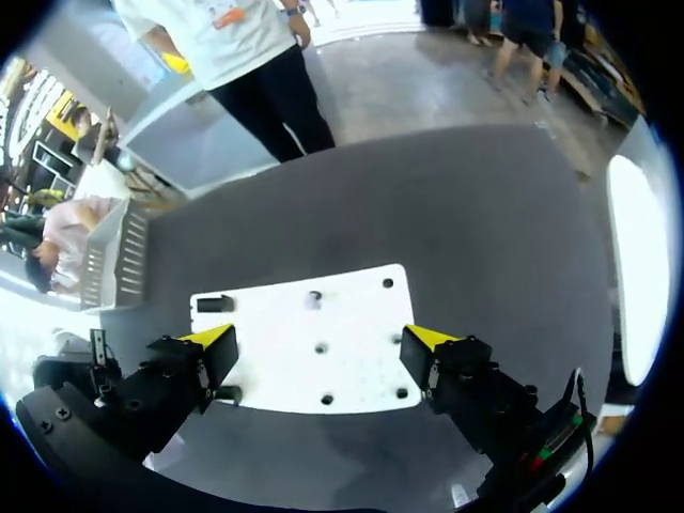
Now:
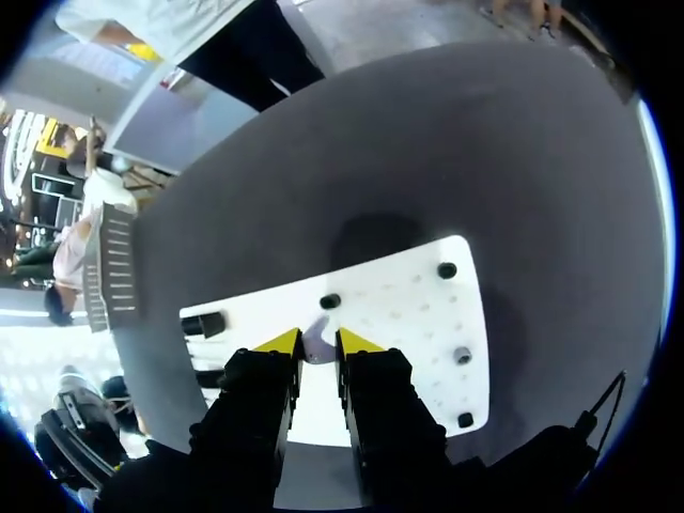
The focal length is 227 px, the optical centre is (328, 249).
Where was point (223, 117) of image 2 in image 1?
[232, 142]
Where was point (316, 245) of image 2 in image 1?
[306, 261]
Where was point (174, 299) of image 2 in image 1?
[182, 287]
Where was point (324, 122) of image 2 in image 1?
[324, 179]
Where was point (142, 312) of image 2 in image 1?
[146, 296]
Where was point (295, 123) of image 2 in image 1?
[304, 176]
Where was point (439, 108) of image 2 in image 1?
[402, 179]
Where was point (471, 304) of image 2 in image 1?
[403, 306]
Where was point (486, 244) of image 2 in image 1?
[417, 270]
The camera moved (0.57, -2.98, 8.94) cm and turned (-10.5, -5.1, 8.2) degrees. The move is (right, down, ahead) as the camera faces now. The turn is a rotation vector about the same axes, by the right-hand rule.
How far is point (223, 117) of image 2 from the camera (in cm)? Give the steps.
Match in image 1: (232, 142)
Lens distortion: too large to triangulate
Estimated depth ≈ 127.0 cm
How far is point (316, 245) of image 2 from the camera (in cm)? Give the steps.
Match in image 1: (306, 261)
Lens distortion: small
With the camera's turn undone = (306, 261) rotated by (10.5, 5.1, -8.2) degrees = (325, 221)
Shift in y = 221 − 245 = -24 px
Pixels from centre = 221 − 249 = -28 px
Depth = (focal length × move down − pixels from centre × move ahead) ÷ shift = (227 × (-2.98) − (-28) × 8.94) ÷ (-24) = (-676.46 − (-250.32)) ÷ (-24) = -426.14 ÷ (-24) = 17.8 cm
